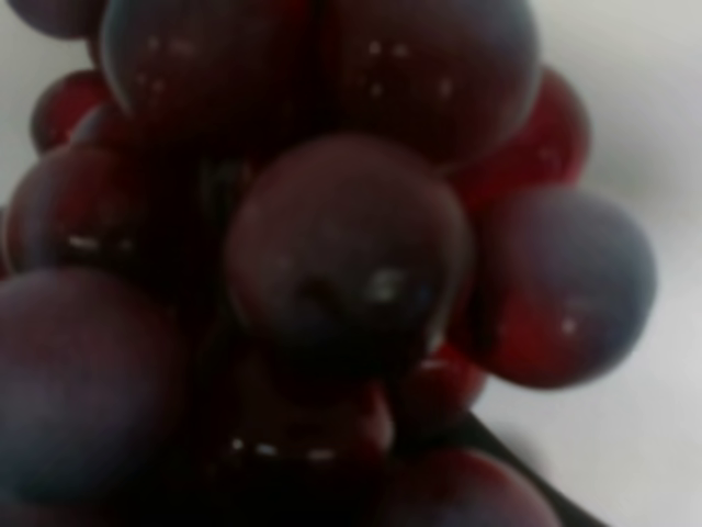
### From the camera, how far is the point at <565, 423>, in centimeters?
Roughly 14.8 centimeters.

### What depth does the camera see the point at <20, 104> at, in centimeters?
Roughly 15.0 centimeters.

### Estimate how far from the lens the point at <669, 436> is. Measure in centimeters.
Roughly 14.4 centimeters.

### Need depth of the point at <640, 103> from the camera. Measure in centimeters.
Roughly 12.3 centimeters.

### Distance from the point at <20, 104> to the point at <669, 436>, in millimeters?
Roughly 157 millimeters.

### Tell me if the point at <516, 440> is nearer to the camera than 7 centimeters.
No.

